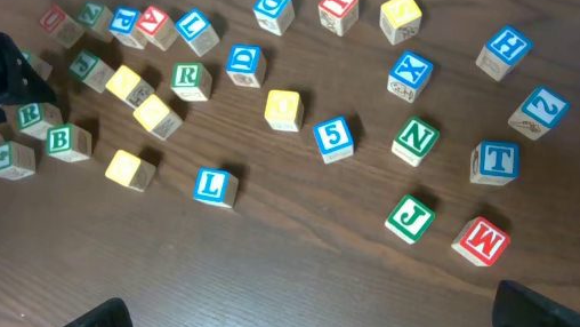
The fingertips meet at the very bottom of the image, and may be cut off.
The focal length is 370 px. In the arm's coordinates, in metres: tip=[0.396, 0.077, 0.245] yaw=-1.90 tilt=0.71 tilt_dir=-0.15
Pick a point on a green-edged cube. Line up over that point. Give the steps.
Green-edged cube: at (417, 136)
Where the gripper would land: (343, 298)
Gap right in the picture ≈ 0.070 m
Gap up in the picture ≈ 0.139 m
Picture right, in the arm's axes = (cos(yaw), sin(yaw)) = (cos(-1.90), sin(-1.90)) = (-0.323, -0.946)
Picture up, in the arm's axes = (-sin(yaw), cos(yaw)) = (0.946, -0.323)
Move = gap right * picture right + gap up * picture up = 0.070 * (-0.323, -0.946) + 0.139 * (0.946, -0.323) = (0.109, -0.111) m
Target = tip + move = (0.396, 0.077) + (0.109, -0.111) = (0.505, -0.034) m
Distance to move = sqrt(0.109^2 + (-0.111)^2) = 0.156 m
Already lined up (within 0.02 m)? 0.156 >= 0.02, so no
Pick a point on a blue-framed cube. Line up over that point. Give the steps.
Blue-framed cube: at (410, 74)
Where the gripper would land: (343, 298)
Gap right in the picture ≈ 0.067 m
Gap up in the picture ≈ 0.198 m
Picture right, in the arm's axes = (cos(yaw), sin(yaw)) = (cos(-1.90), sin(-1.90)) = (-0.323, -0.946)
Picture up, in the arm's axes = (-sin(yaw), cos(yaw)) = (0.946, -0.323)
Move = gap right * picture right + gap up * picture up = 0.067 * (-0.323, -0.946) + 0.198 * (0.946, -0.323) = (0.166, -0.127) m
Target = tip + move = (0.396, 0.077) + (0.166, -0.127) = (0.562, -0.050) m
Distance to move = sqrt(0.166^2 + (-0.127)^2) = 0.209 m
Already lined up (within 0.02 m)? 0.209 >= 0.02, so no
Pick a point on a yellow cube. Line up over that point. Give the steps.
Yellow cube: at (283, 112)
Where the gripper would land: (343, 298)
Gap right in the picture ≈ -0.052 m
Gap up in the picture ≈ 0.169 m
Picture right, in the arm's axes = (cos(yaw), sin(yaw)) = (cos(-1.90), sin(-1.90)) = (-0.323, -0.946)
Picture up, in the arm's axes = (-sin(yaw), cos(yaw)) = (0.946, -0.323)
Move = gap right * picture right + gap up * picture up = -0.052 * (-0.323, -0.946) + 0.169 * (0.946, -0.323) = (0.177, -0.005) m
Target = tip + move = (0.396, 0.077) + (0.177, -0.005) = (0.573, 0.072) m
Distance to move = sqrt(0.177^2 + (-0.005)^2) = 0.177 m
Already lined up (within 0.02 m)? 0.177 >= 0.02, so no
